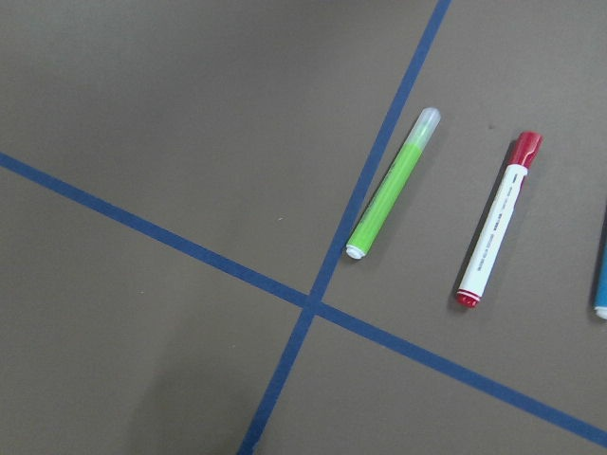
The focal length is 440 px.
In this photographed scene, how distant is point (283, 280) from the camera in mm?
326

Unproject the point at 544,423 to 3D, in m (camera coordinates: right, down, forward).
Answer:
(0.166, 0.133, 0.301)

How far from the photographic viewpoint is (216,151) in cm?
35.0

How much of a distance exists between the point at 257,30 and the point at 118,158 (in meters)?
0.159

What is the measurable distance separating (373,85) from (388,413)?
25.3cm

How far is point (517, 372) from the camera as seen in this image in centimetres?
30.9

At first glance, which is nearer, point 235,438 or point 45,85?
point 235,438

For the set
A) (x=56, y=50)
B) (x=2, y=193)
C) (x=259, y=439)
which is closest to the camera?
(x=259, y=439)

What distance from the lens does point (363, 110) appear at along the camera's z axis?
1.175 feet

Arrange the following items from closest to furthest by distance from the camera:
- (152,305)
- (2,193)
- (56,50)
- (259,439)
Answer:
(259,439)
(152,305)
(2,193)
(56,50)

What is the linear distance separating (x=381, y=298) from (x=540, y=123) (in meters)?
0.193

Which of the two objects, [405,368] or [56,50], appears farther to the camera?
[56,50]

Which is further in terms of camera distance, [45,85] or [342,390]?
[45,85]

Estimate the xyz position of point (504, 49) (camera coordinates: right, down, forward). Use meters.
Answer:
(0.169, -0.152, 0.370)

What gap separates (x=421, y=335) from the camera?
1.036 ft

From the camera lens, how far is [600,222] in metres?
0.334

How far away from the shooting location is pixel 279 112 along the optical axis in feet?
1.174

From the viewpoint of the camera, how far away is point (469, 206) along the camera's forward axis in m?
0.339

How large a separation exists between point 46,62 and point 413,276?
0.349 m

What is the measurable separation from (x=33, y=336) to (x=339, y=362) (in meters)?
0.221

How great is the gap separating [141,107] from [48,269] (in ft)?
0.478

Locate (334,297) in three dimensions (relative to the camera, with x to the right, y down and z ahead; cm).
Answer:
(2.3, 5.0, 32.3)

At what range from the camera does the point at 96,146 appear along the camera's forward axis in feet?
1.155
